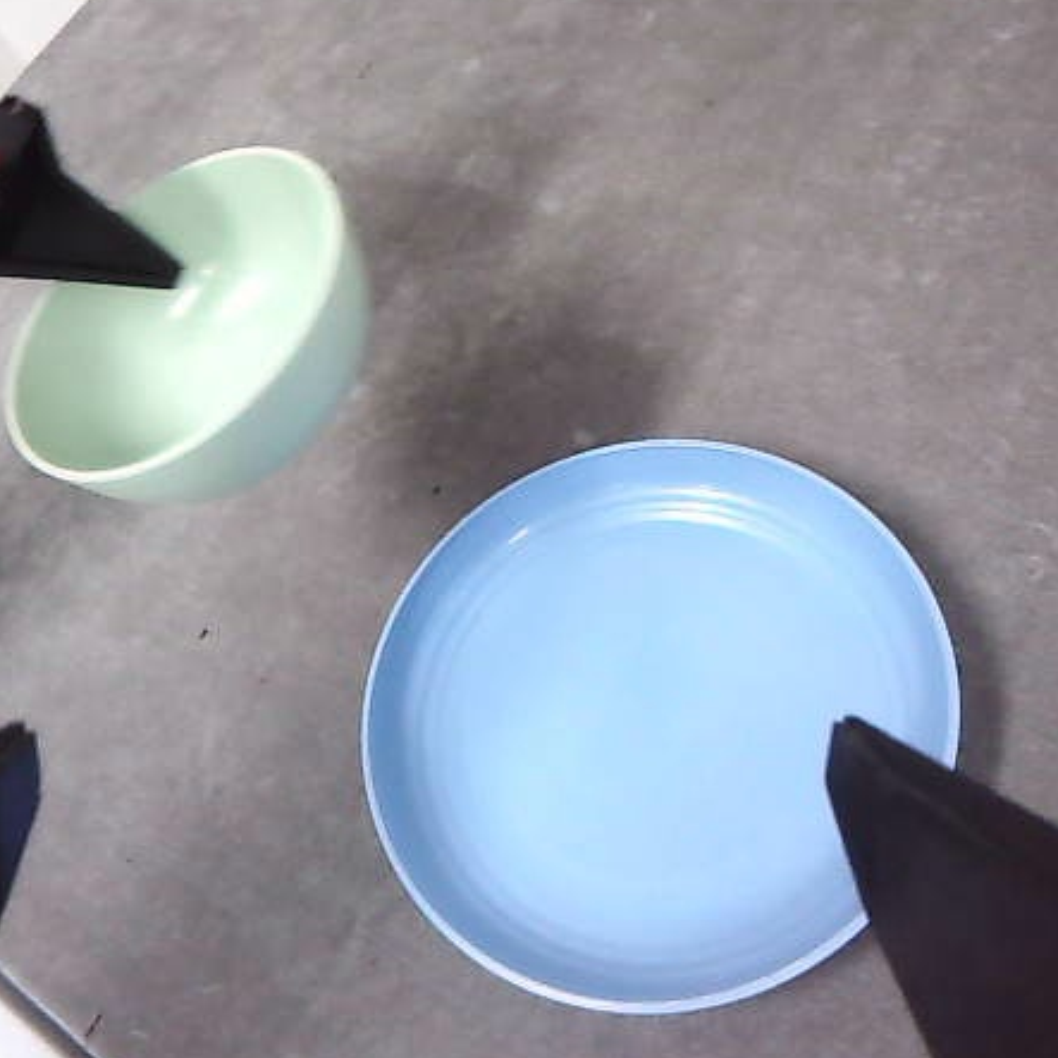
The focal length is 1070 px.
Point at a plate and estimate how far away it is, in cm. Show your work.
Location: (622, 660)
Edge pixels: (513, 980), (793, 463)
Apparent size = √((793 - 513)² + (980 - 463)²) = 588 px
Physical size ≈ 19.6 cm
Depth = focal length × physical size / apparent size = 1070 × 19.6 / 588 = 35.7 cm
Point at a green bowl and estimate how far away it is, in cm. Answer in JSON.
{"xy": [144, 392], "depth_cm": 41.1}
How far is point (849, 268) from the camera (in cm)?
44.5
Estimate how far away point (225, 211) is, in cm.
40.0
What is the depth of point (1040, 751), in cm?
32.7
